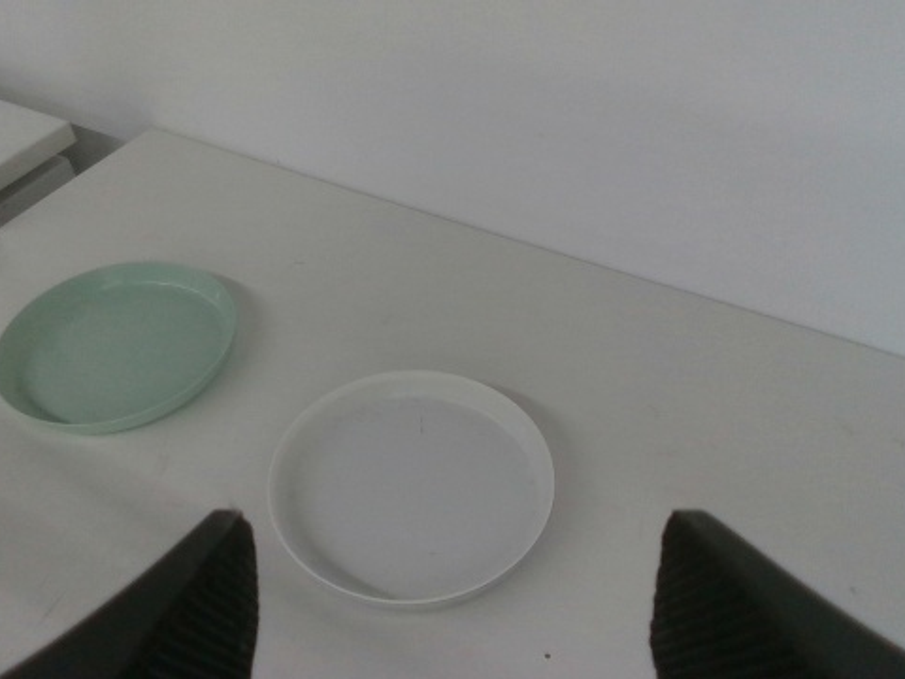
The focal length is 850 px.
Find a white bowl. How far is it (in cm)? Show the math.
Position in the image: (413, 483)
Edge pixels: (268, 489), (555, 489)
Size in the image = 555 - 268 = 287 px
True size ~ 18.4 cm
Depth = focal length * true size / size in the image = 850 * 18.4 / 287 = 54.5 cm
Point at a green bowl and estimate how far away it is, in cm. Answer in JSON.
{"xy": [115, 344], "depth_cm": 68.2}
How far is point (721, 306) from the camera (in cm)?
66.5
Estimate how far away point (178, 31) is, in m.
0.830
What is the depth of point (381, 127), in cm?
76.3
